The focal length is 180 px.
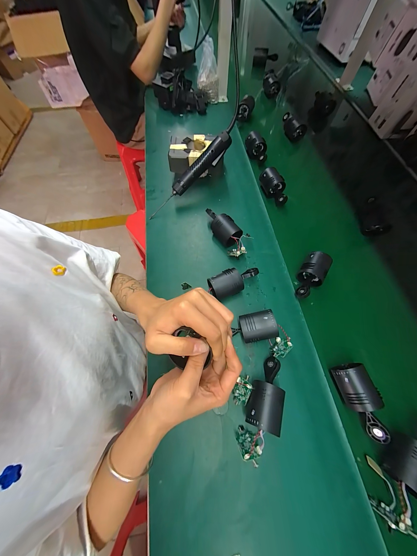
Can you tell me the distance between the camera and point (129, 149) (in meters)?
1.130

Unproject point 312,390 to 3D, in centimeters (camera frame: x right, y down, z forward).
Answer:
(19.6, 21.4, 34.6)

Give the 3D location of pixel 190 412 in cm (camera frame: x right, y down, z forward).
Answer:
(-1.9, 14.4, 19.5)

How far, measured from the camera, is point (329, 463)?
311 millimetres

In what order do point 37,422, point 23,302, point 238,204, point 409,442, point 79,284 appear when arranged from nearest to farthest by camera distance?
point 37,422
point 23,302
point 79,284
point 409,442
point 238,204

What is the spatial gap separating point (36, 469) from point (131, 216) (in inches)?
35.53

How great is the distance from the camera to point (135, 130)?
1.019m

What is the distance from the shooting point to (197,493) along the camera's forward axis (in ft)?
0.963

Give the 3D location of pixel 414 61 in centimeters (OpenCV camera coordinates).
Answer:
(62.7, -66.0, 55.6)

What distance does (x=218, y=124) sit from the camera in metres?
0.740

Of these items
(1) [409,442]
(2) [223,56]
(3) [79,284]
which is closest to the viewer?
(3) [79,284]

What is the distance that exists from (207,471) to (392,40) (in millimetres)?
1287

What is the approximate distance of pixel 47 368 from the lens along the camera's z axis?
0.190 metres

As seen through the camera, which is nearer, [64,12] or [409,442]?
[409,442]

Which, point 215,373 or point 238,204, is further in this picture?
point 238,204

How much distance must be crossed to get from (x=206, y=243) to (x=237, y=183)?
247mm

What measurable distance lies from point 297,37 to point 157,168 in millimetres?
1690

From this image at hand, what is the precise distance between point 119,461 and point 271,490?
10.29 inches

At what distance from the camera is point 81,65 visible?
2.820 feet

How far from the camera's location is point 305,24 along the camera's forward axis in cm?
119.0

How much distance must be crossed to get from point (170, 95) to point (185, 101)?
62 mm

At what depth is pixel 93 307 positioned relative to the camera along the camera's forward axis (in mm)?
261

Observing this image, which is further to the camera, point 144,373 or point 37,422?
point 144,373
